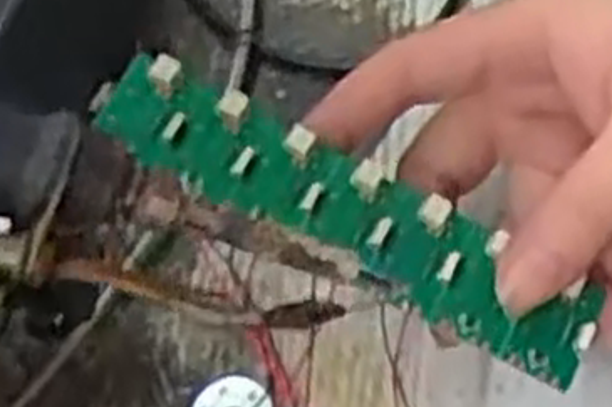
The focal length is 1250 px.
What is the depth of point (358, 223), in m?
0.317
